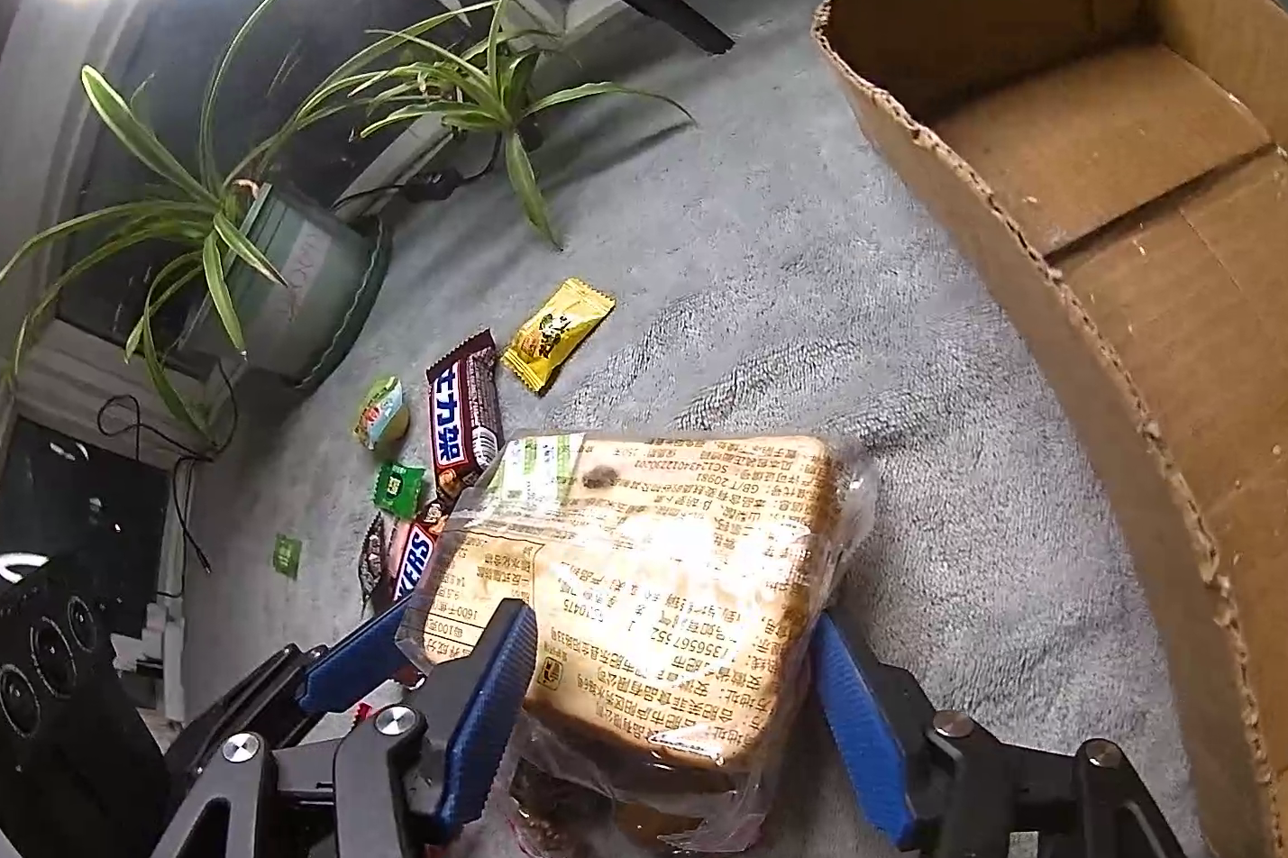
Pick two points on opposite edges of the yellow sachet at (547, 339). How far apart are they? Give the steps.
Real span ≈ 4.8 cm
Edges: (517, 375), (592, 287)
Span in pixels = √((592 − 517)² + (375 − 287)²) = 116 px
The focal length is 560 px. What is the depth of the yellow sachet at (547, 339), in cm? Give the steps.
Depth = focal length × real span ÷ span in pixels = 560 × 4.8 ÷ 116 = 23.2 cm
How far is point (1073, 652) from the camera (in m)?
0.10
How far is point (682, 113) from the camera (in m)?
0.23
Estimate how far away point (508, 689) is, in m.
0.10
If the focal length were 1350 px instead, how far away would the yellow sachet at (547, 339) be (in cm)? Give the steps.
Depth = focal length × real span ÷ span in pixels = 1350 × 4.8 ÷ 116 = 55.9 cm
